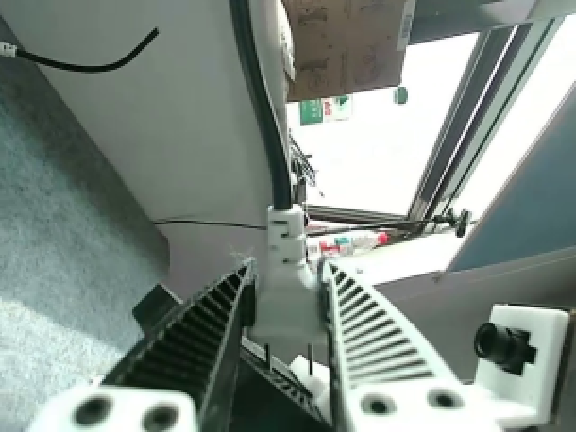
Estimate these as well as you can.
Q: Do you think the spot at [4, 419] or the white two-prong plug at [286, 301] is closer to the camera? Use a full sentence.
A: Of the spot at [4, 419] and the white two-prong plug at [286, 301], the camera is closer to the white two-prong plug at [286, 301].
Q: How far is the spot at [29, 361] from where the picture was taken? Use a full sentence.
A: From where the picture was taken, the spot at [29, 361] is about 318 millimeters away.
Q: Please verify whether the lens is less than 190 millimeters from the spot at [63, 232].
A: Nope
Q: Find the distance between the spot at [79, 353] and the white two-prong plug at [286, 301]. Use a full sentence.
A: The direct distance between the spot at [79, 353] and the white two-prong plug at [286, 301] works out to 358 millimeters.
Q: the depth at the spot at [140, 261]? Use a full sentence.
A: The spot at [140, 261] appears at a camera distance of 629 millimeters.
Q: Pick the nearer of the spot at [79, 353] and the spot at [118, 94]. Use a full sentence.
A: Between the spot at [118, 94] and the spot at [79, 353], the nearer to the camera turns out to be the spot at [79, 353].
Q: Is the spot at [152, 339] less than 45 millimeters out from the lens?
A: Nope
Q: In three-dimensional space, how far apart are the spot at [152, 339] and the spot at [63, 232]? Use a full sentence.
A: As the crow flies, the spot at [152, 339] to the spot at [63, 232] is 383 millimeters.
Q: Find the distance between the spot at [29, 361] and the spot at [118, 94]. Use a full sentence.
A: The actual distance between the spot at [29, 361] and the spot at [118, 94] is close to 324 millimeters.
